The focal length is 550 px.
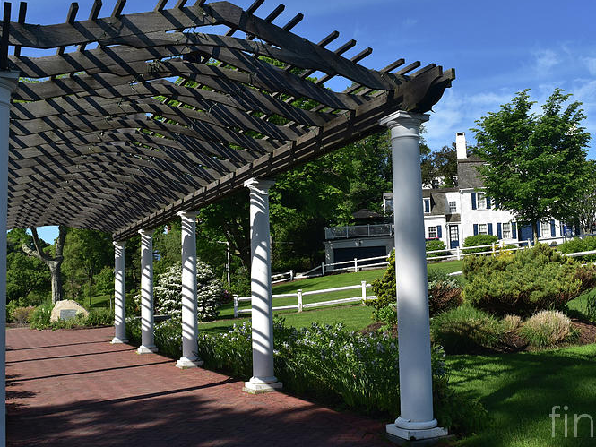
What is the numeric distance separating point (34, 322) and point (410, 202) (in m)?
25.6

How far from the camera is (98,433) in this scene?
7102mm

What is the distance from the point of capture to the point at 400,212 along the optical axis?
6.07 m

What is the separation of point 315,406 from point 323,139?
3804mm

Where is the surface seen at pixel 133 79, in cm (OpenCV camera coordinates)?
(-194, -170, 653)

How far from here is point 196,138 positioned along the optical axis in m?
8.36

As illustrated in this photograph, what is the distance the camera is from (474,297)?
11571mm

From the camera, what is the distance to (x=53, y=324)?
83.2 feet

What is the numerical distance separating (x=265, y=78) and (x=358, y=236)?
40811mm

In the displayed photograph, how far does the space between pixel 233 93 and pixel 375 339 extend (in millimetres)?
4123

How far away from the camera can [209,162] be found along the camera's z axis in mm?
9683

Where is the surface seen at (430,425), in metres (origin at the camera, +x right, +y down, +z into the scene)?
(1.41, 2.15, 5.76)

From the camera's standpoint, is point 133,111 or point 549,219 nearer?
point 133,111

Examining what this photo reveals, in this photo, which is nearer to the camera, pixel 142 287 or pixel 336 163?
pixel 142 287

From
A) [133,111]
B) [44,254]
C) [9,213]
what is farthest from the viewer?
[44,254]

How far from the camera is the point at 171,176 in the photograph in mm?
10900

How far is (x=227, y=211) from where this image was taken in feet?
102

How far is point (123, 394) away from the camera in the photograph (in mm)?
9674

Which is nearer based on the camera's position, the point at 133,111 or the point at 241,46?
the point at 241,46

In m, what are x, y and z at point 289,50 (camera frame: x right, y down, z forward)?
(-0.09, -1.80, 5.73)

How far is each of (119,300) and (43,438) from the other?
36.7ft

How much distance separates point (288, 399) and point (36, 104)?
17.9ft

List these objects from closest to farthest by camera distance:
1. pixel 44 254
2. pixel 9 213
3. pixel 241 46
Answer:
pixel 241 46 < pixel 9 213 < pixel 44 254
